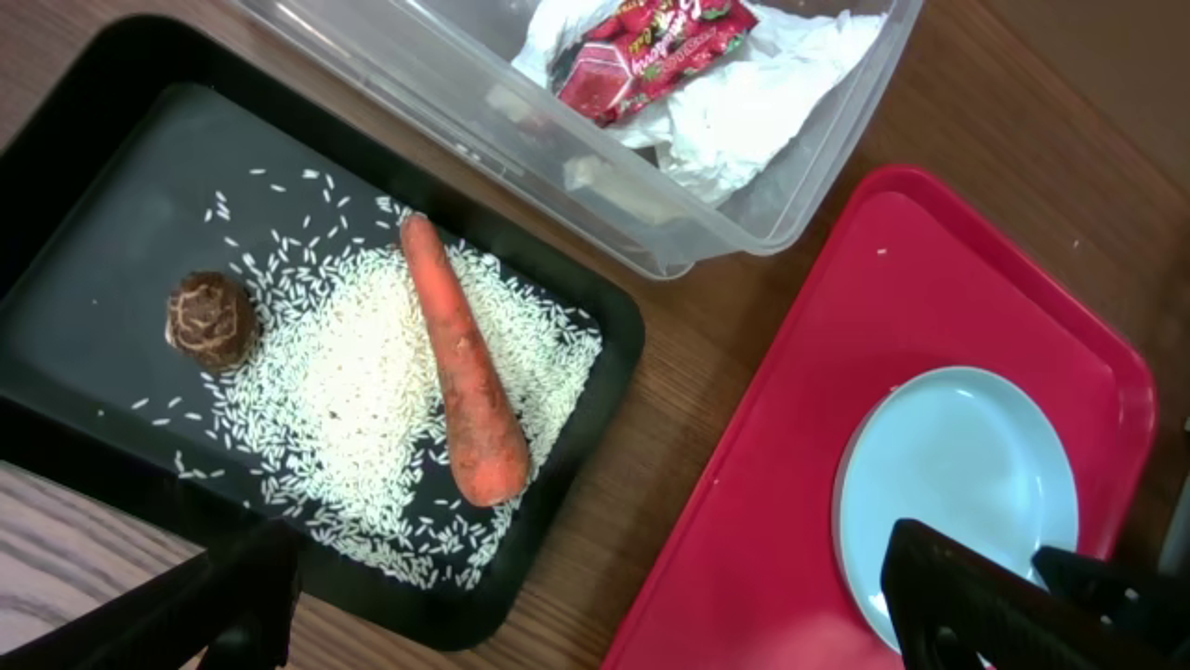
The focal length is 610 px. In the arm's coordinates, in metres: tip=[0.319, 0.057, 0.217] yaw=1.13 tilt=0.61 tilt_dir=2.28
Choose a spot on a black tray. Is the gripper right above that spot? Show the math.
Black tray: at (103, 205)
Spot straight below the gripper: (479, 445)
Gap right in the image ≈ -0.171 m
Gap up in the image ≈ 0.107 m
Image right, in the arm's axes = (cos(yaw), sin(yaw)) = (cos(1.13), sin(1.13)) = (0.427, 0.904)
Image up, in the arm's axes = (-sin(yaw), cos(yaw)) = (-0.904, 0.427)
Move = gap right · image right + gap up · image up = -0.171 · (0.427, 0.904) + 0.107 · (-0.904, 0.427) = (-0.170, -0.109) m
Goal = tip + move = (0.319, 0.057) + (-0.170, -0.109) = (0.149, -0.052) m
Length of the move = √((-0.170)² + (-0.109)²) = 0.202 m
Lined up (within 0.02 m)? 0.202 ≥ 0.02, so no
